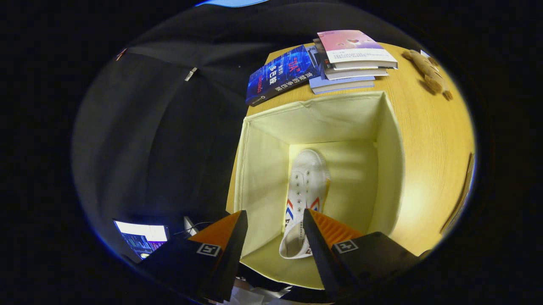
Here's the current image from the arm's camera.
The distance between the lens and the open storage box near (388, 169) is 13.6 cm.
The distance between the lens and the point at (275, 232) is 27.1 cm.
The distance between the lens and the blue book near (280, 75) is 34.9 cm.
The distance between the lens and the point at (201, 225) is 65.3 cm.
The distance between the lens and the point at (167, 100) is 55.1 cm.
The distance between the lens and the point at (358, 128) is 18.7 cm.
